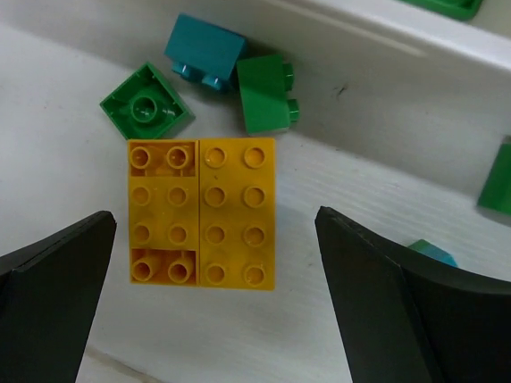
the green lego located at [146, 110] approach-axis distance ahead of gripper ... 0.052 m
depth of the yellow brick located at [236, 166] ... 0.141 m
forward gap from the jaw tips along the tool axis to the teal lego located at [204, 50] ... 0.057 m
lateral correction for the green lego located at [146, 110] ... 0.033 m to the left
